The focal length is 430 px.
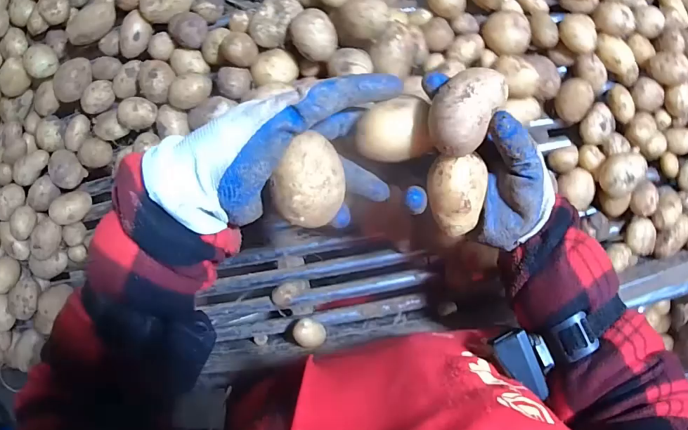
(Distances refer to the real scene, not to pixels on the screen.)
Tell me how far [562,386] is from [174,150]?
1.122 feet

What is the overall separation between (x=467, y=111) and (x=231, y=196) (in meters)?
0.160

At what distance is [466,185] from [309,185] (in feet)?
0.370

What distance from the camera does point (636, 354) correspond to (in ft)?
0.898

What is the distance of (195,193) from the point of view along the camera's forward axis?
10.30 inches

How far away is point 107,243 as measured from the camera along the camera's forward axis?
0.867ft

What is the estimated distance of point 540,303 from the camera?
0.316 m

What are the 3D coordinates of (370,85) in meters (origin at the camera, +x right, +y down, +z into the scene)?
(0.018, -0.092, 0.299)

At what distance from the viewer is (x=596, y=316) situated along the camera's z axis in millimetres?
299

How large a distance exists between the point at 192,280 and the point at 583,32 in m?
0.450

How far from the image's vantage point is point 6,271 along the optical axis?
1.510ft

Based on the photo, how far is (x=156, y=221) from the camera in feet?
0.832

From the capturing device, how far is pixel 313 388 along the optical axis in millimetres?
276

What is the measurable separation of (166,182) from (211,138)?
1.56 inches

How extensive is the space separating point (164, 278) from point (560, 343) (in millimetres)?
304

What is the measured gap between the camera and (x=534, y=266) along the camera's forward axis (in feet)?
1.050

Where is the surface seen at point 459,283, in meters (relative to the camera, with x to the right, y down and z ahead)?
(0.131, 0.079, 0.478)

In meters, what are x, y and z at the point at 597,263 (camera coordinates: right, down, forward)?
(0.203, 0.041, 0.305)
